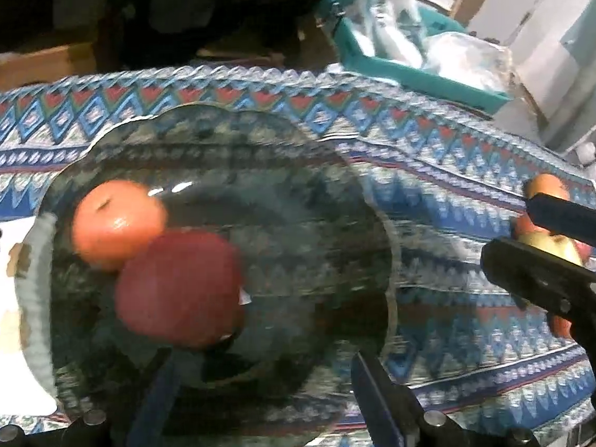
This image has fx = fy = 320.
[request] In the real world, how wide is the red apple located at x=176, y=293? Use a full sentence.
[reply] Side to side, the width of the red apple located at x=176, y=293 is about 68 mm.
[request] Which is further off, the teal box or the small reddish-orange fruit located at x=118, y=220? Use a full sentence.
[reply] Comparing the small reddish-orange fruit located at x=118, y=220 and the teal box, the more distant object is the teal box.
[request] I'd like to know the distance between the red apple located at x=176, y=293 and the teal box located at x=438, y=89. Use a full sentence.
[reply] A string stretched from the red apple located at x=176, y=293 to the teal box located at x=438, y=89 would measure 506 mm.
